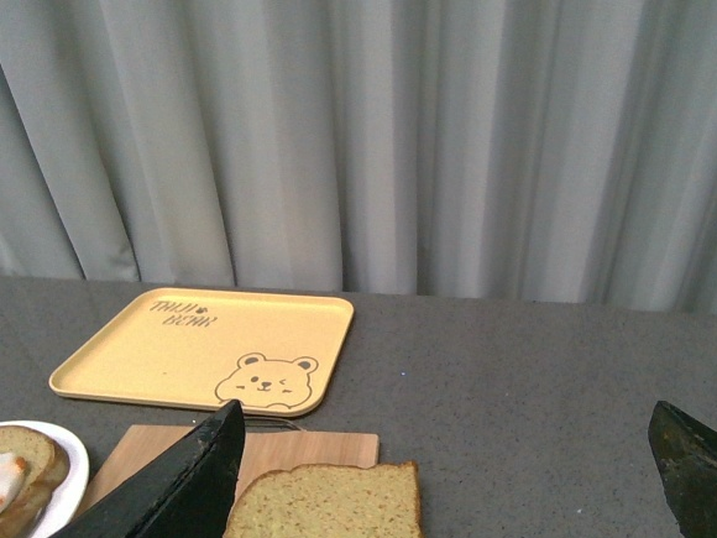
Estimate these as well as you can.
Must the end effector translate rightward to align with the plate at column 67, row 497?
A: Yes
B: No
B
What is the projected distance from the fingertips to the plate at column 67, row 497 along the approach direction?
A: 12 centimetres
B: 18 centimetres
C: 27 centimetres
B
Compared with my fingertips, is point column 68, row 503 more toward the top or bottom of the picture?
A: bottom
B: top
A
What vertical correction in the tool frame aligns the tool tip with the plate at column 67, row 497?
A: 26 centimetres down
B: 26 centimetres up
A
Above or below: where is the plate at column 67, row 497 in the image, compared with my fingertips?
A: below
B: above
A
